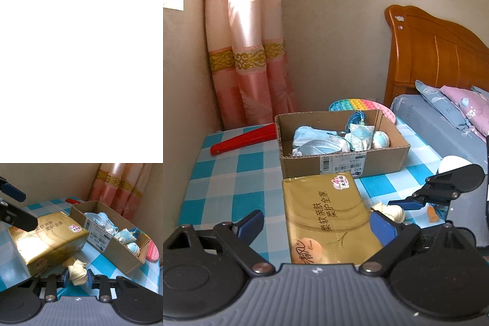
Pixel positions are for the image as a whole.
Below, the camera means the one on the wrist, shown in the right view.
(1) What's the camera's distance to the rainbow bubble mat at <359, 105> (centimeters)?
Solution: 56.2
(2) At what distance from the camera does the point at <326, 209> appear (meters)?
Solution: 0.204
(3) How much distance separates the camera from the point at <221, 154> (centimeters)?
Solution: 37.5
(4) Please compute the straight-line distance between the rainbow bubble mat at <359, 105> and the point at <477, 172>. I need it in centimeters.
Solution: 44.8
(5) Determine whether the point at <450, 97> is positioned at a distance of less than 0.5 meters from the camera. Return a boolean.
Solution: False
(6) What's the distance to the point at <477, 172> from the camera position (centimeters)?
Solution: 16.1
